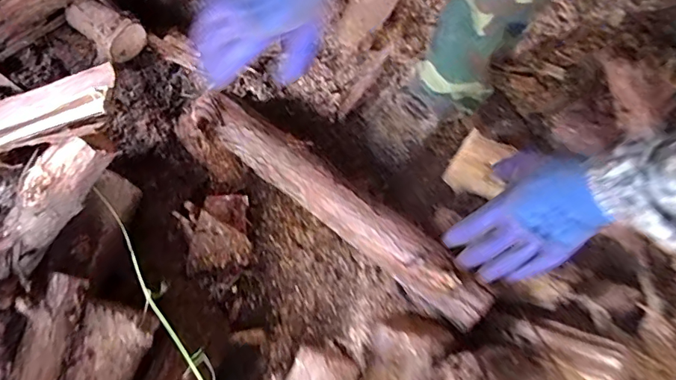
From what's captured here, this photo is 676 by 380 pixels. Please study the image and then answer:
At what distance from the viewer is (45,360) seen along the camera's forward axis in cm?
54.5

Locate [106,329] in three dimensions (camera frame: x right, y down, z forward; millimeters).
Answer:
(-296, 179, 590)

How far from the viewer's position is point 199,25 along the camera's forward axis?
1.526ft

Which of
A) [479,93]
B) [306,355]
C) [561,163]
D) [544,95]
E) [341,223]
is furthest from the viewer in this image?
[544,95]

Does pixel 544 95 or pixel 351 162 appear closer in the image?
pixel 351 162

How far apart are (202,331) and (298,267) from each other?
17.1cm

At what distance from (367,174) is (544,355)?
340mm

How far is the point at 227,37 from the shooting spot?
1.511 ft

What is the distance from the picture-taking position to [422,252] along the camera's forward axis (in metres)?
0.672

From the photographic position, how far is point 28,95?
1.931ft

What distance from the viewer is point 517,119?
88.7 cm

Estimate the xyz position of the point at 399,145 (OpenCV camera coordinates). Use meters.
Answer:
(0.093, -0.072, 0.798)

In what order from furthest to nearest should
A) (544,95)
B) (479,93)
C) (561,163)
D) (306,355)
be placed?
(544,95), (479,93), (306,355), (561,163)

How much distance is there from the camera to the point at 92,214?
0.629 meters

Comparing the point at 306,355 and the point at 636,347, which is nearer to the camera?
the point at 306,355

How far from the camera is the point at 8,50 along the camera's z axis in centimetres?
80.8

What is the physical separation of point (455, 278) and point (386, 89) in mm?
395

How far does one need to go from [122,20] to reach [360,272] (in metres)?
0.582

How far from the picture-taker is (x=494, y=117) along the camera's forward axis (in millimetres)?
892

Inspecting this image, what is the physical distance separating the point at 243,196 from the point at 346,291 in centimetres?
21.7

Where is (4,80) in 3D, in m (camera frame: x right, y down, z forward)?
(-0.590, -0.194, 0.772)

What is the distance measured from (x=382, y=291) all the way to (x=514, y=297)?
7.13 inches

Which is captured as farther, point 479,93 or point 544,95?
point 544,95
